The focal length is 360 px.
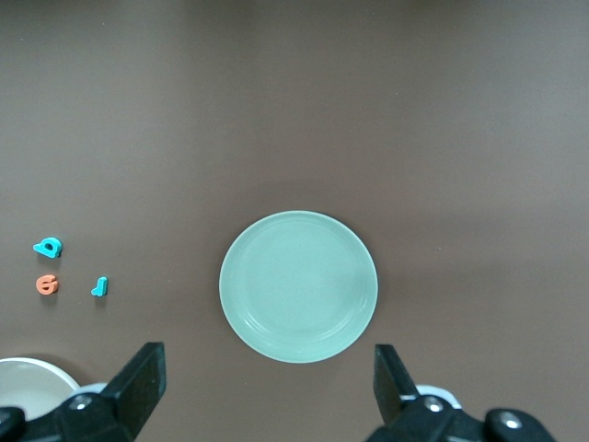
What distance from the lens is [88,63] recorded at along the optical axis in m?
0.450

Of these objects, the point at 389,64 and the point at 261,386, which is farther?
the point at 261,386

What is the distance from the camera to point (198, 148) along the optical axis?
0.455m

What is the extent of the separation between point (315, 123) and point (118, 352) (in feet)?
1.367

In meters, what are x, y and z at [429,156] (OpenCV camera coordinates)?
(0.164, -0.082, 0.439)

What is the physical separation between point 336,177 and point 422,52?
0.590 ft

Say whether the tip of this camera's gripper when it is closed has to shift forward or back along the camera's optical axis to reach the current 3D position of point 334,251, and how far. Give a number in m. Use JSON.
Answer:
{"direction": "forward", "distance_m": 0.292}

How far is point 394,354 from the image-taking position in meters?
0.138

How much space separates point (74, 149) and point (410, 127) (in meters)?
0.435

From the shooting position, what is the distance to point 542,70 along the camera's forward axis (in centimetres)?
41.8

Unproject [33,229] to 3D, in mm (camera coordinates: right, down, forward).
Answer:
(-361, 10, 483)

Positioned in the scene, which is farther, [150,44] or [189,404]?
[189,404]

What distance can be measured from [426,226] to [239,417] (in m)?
0.369

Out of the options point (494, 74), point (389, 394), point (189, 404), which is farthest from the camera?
point (189, 404)

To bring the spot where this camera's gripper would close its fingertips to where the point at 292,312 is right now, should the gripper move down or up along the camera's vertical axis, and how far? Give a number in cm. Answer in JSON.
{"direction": "down", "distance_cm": 5.9}

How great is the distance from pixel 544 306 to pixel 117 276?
0.567 meters

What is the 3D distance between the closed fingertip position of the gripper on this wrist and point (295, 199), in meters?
0.307

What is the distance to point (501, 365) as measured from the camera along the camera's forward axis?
467 millimetres

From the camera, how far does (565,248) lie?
1.456ft

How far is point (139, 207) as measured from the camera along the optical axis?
1.544ft

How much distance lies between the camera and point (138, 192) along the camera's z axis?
468 mm

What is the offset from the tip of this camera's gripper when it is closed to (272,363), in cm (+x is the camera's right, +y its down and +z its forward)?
(-2.2, 13.4, 32.4)

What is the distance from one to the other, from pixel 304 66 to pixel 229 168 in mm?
156

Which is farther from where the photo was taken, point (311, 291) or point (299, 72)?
point (311, 291)

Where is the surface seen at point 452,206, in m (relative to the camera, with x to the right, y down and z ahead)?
(0.195, -0.020, 0.446)

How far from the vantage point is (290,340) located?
47.2 cm

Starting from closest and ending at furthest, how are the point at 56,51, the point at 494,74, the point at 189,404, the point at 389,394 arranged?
1. the point at 389,394
2. the point at 494,74
3. the point at 56,51
4. the point at 189,404
